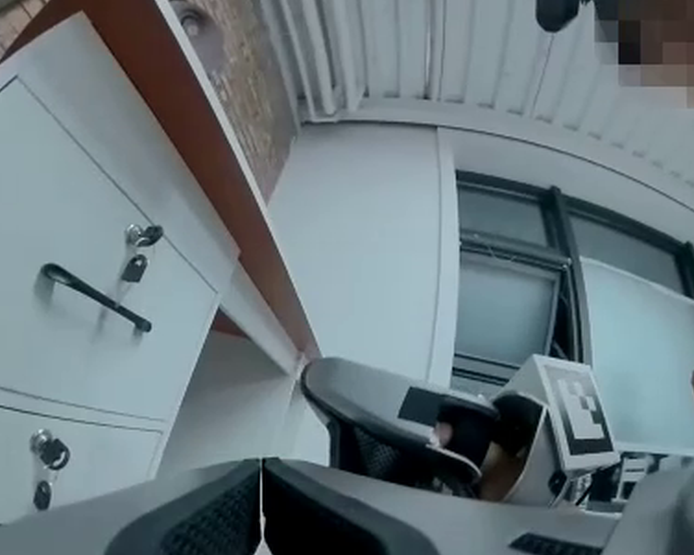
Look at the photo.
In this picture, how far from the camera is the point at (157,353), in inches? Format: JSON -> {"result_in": 9.0}
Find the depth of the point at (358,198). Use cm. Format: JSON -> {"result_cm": 175.8}
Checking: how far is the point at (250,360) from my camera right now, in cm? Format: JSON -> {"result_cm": 79.2}
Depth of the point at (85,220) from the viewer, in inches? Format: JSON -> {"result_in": 5.7}
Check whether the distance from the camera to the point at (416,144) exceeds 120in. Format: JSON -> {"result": false}
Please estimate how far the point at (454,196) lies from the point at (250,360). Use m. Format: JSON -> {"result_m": 1.563}
